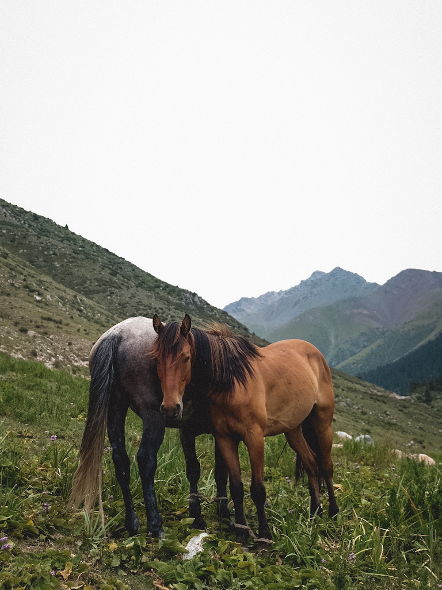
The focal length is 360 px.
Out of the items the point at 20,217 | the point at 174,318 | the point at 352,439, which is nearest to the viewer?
the point at 352,439

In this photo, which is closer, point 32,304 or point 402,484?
point 402,484

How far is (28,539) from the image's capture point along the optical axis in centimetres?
322

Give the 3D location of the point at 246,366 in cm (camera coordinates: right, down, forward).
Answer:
(30, 84, 420)

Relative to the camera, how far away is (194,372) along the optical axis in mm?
3861

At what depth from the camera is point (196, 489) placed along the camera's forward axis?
420 centimetres

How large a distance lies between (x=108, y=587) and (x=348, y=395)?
57.7 metres

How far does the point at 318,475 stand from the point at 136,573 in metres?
2.90

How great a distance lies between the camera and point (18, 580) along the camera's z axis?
2408 mm

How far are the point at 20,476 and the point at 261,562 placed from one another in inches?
110

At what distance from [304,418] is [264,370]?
95 centimetres

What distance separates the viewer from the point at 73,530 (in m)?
3.54

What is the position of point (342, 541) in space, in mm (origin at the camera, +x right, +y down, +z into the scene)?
(1288, 2609, 3822)

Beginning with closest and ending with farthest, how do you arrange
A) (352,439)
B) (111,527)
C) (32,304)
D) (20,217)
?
1. (111,527)
2. (352,439)
3. (32,304)
4. (20,217)

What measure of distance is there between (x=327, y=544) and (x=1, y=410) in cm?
577

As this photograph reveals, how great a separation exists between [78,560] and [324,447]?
344cm

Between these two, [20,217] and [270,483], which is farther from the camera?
[20,217]

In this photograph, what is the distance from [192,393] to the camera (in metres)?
3.94

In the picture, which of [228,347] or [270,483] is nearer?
[228,347]

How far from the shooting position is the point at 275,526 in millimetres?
4223

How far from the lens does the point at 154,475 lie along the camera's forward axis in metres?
3.73

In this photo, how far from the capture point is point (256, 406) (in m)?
4.01

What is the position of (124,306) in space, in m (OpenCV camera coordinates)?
(-11.27, 1.29, 42.00)
